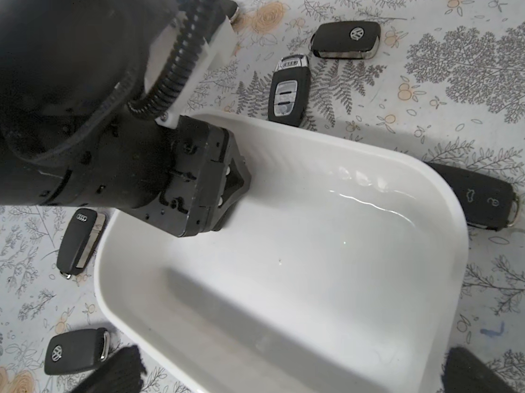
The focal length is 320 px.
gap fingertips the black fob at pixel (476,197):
17.2cm.
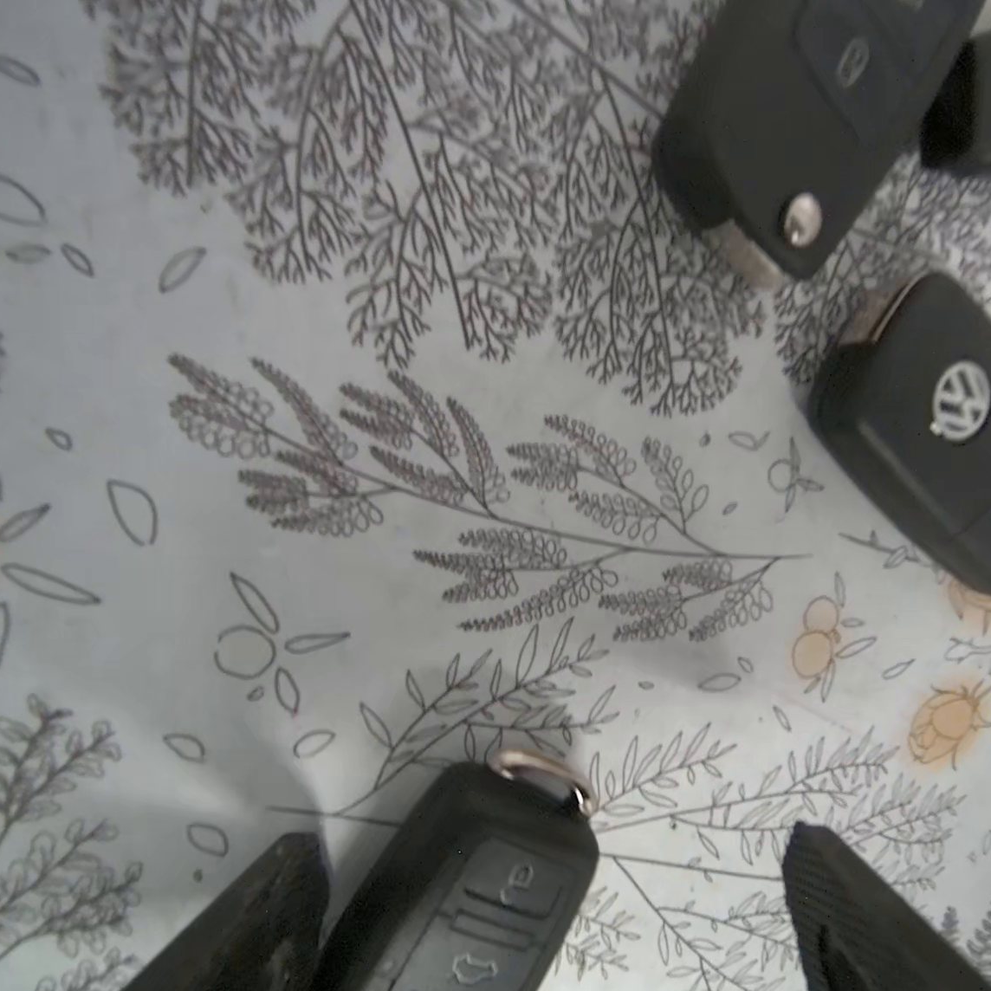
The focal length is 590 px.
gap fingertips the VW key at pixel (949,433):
9.5cm.
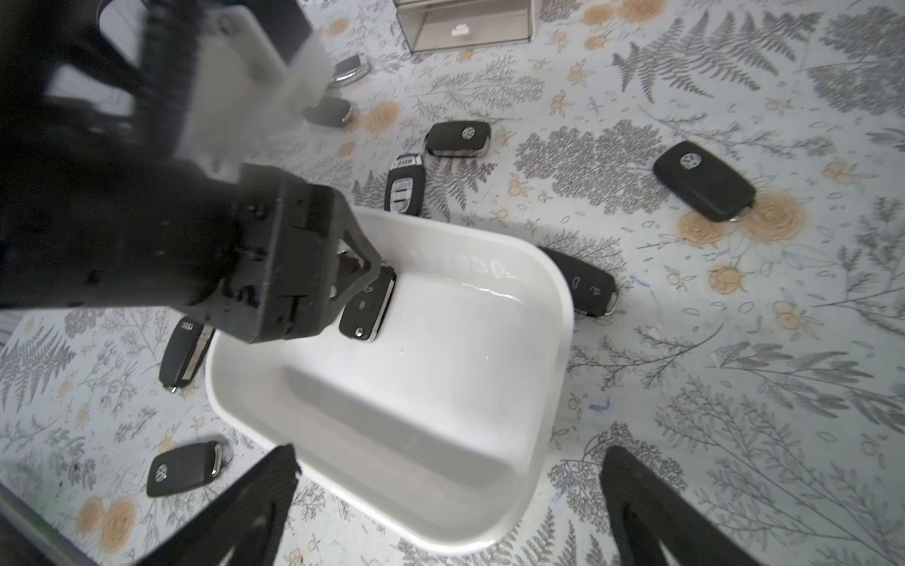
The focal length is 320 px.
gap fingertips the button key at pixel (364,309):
18.7cm.
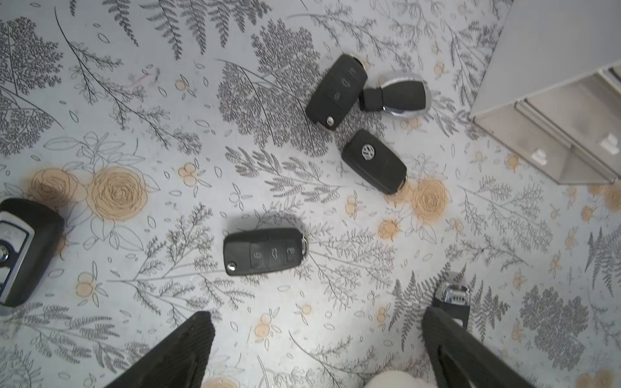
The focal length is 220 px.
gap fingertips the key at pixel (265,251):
9.2cm.
